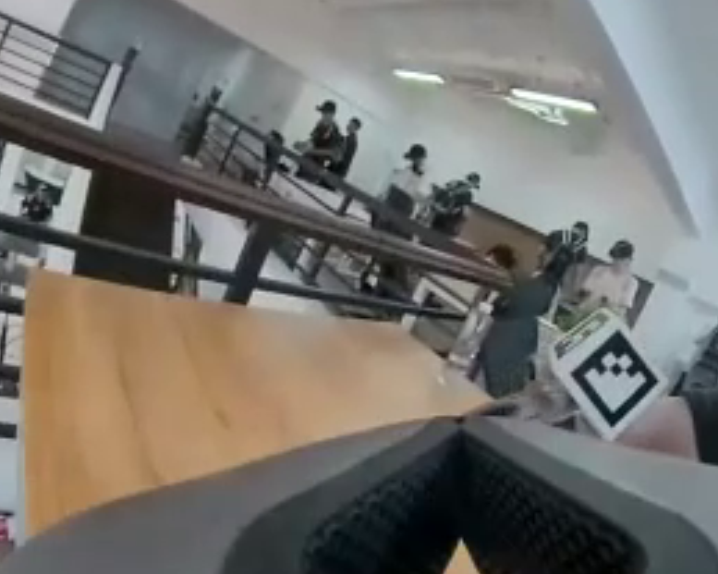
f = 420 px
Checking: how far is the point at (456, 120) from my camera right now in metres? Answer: Approximately 5.64 metres
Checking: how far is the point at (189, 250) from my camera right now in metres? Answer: Approximately 4.66 metres
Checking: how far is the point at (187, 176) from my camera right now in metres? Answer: Approximately 0.87 metres
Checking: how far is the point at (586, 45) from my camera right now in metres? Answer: Approximately 1.35 metres
